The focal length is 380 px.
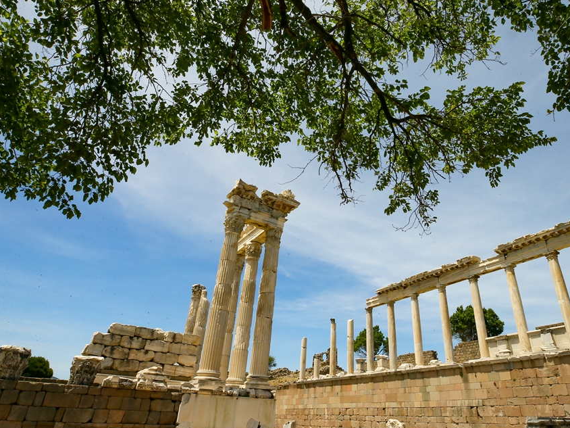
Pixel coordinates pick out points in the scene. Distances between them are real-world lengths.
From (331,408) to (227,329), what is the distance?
10.5 meters

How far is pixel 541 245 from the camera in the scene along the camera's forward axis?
15141mm

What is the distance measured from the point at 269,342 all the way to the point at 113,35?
1024cm

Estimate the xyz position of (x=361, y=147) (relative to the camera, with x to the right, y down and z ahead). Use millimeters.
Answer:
(1854, -1606, 8841)

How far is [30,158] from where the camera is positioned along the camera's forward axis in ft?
22.6

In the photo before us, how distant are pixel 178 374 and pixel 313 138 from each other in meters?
10.7

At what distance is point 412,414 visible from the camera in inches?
660

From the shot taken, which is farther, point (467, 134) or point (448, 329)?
point (448, 329)

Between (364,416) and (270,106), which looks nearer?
(270,106)

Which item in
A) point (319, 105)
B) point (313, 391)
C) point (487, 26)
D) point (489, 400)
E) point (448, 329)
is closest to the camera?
point (487, 26)

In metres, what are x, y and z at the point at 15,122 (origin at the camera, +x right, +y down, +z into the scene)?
(-4.56, -1.58, 7.03)

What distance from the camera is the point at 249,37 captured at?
778cm

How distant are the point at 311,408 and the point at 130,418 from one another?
15614 millimetres

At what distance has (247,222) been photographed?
48.3ft

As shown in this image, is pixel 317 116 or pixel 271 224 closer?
pixel 317 116

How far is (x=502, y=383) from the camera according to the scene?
13530 mm

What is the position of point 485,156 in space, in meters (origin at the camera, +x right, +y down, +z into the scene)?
(4.08, -1.17, 7.23)

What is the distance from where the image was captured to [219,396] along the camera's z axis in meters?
11.4

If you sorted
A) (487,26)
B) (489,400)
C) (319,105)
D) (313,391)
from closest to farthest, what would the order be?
(487,26), (319,105), (489,400), (313,391)

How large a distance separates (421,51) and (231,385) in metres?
10.9

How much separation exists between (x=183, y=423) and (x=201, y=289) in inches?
321

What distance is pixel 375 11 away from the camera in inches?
305

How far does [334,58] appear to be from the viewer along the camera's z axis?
7.99m
